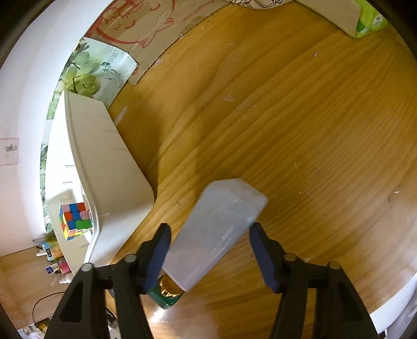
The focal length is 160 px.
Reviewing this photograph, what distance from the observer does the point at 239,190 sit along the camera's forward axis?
10.5 centimetres

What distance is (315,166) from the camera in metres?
0.112

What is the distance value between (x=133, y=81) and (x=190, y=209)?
197mm

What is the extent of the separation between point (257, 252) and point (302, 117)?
0.111 meters

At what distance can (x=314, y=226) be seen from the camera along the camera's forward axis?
0.384 feet

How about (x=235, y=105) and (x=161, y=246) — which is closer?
(x=161, y=246)

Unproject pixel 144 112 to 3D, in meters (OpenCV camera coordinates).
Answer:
(-0.084, -0.090, 0.176)

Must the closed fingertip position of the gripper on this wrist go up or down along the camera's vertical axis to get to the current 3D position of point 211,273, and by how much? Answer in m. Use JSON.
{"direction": "down", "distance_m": 0.065}

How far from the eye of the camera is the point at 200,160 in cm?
15.3

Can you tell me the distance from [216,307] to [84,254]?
324mm

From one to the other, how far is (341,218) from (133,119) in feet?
0.852

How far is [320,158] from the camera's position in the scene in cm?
11.0

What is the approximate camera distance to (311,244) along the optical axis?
0.391ft

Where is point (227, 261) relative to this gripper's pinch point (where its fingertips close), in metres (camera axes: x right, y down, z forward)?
(0.016, 0.045, 0.026)

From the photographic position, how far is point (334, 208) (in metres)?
0.108

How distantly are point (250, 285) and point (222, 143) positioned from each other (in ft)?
0.493

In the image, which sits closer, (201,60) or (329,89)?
(329,89)

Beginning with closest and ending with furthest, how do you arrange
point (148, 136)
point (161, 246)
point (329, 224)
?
point (161, 246) < point (329, 224) < point (148, 136)

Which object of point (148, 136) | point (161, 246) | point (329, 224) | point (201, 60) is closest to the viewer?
point (161, 246)

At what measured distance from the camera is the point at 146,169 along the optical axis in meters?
0.183

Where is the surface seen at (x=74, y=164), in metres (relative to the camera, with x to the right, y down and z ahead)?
(-0.119, -0.018, 0.103)

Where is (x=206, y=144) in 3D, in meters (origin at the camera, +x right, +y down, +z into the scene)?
(-0.004, -0.037, 0.149)

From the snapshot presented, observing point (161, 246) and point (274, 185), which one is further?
point (274, 185)

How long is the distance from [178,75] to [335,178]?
19.1cm

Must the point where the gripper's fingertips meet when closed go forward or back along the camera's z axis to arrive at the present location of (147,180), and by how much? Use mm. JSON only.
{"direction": "forward", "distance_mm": 55}

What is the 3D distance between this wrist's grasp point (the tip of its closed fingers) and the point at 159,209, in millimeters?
82

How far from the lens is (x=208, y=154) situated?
0.149 m
